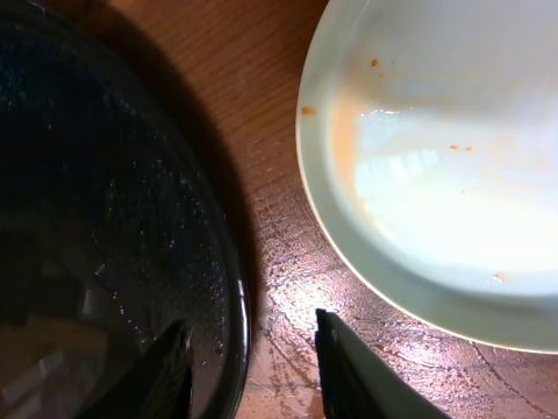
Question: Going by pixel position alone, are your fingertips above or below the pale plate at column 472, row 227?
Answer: In the picture, the fingertips are below the pale plate at column 472, row 227.

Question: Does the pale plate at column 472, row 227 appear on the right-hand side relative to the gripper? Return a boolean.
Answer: True

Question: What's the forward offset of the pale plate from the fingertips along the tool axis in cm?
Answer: The approach-axis offset between the TCP and the pale plate is 8.1 cm.

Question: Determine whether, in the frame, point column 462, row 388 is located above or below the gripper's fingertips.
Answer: Point column 462, row 388 appears below the gripper's fingertips in the frame.

